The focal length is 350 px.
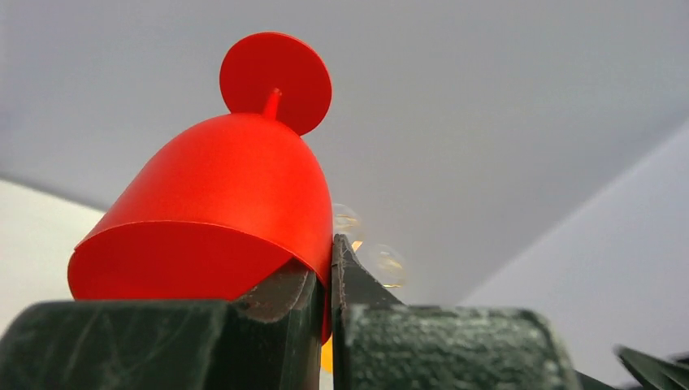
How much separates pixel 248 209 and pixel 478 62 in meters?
0.586

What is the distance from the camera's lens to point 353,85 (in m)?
0.608

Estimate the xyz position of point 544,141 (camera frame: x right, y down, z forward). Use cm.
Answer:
(40.5, -11.5, 69.9)

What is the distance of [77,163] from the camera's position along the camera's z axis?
670mm

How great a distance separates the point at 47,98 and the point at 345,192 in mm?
553

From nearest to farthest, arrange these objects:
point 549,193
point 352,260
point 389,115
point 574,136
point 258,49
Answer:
point 352,260
point 258,49
point 389,115
point 574,136
point 549,193

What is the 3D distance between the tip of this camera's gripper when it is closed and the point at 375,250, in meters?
0.755

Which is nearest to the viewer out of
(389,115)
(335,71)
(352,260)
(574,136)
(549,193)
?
(352,260)

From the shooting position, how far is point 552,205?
32.78 inches

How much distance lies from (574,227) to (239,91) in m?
0.996

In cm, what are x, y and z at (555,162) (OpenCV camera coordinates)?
(45.1, -7.7, 74.0)

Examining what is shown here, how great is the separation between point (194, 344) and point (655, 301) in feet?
3.208

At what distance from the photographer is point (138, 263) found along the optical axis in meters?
0.103

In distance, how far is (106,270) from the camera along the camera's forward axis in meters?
0.106

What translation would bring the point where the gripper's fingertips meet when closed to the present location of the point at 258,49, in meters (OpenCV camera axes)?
(-0.034, -0.086, 0.013)

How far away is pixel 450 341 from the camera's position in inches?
1.25

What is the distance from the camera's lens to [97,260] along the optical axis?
4.05 inches

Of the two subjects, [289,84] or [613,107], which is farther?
[613,107]

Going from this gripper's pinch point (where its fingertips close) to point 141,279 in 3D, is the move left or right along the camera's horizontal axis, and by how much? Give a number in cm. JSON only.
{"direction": "left", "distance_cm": 5.8}

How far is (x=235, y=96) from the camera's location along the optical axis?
0.579ft

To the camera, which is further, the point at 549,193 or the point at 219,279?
the point at 549,193

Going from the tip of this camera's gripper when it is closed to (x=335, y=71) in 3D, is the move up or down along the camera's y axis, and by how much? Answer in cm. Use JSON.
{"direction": "up", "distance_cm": 23.0}

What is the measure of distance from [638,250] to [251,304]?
3.237 feet

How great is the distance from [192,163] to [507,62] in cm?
60.9

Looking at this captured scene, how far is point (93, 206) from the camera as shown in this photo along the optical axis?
73.8cm

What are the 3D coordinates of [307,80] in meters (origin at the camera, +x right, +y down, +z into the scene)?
(-0.017, -0.058, 0.170)

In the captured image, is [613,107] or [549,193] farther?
[549,193]
